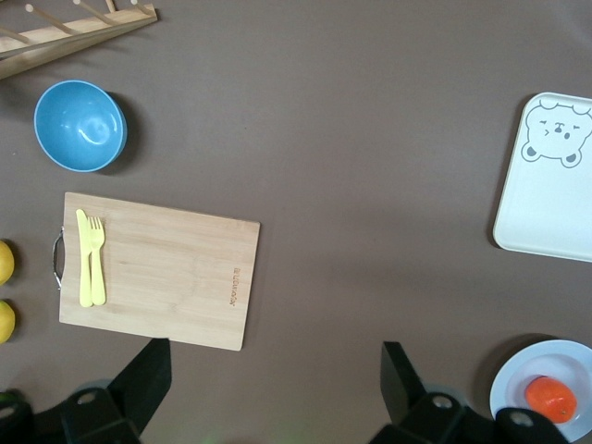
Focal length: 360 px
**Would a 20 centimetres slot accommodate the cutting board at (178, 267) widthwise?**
No.

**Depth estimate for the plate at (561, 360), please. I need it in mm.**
Roughly 660 millimetres.

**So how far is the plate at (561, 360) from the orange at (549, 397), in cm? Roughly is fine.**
Roughly 7 centimetres.

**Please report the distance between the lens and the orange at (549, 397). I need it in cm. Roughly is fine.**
Roughly 64 centimetres.

